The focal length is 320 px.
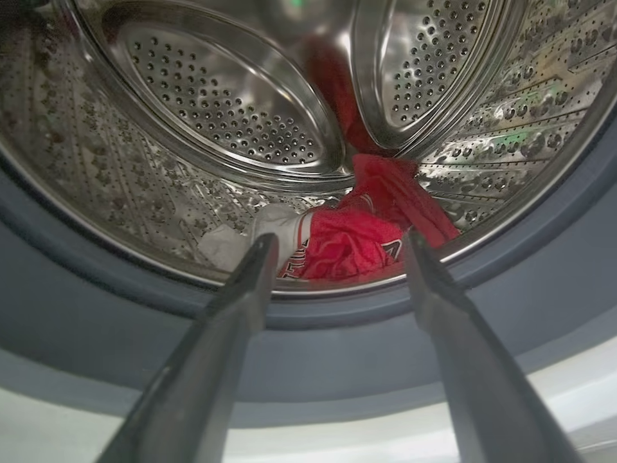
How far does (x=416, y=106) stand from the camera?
0.47 meters

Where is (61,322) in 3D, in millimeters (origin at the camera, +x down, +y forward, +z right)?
(41, 152, -110)

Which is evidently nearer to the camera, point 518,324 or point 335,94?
point 518,324

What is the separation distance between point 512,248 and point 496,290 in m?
0.03

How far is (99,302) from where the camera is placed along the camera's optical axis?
0.17 meters

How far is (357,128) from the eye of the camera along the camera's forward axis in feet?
1.60

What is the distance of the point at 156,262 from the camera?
0.21 metres

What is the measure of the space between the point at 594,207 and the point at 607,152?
0.03 meters

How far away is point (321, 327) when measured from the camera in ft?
0.75

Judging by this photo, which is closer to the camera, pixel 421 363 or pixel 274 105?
pixel 421 363

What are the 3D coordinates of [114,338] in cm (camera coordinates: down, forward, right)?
(5.3, 16.8, -9.6)

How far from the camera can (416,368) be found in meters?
0.19

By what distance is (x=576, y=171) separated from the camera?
171mm

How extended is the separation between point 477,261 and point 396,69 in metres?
0.34

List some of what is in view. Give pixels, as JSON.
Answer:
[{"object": "clothes", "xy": [387, 193]}]

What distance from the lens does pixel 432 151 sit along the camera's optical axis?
1.528 ft

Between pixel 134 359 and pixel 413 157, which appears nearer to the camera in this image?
pixel 134 359

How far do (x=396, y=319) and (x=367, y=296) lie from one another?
3.3 centimetres
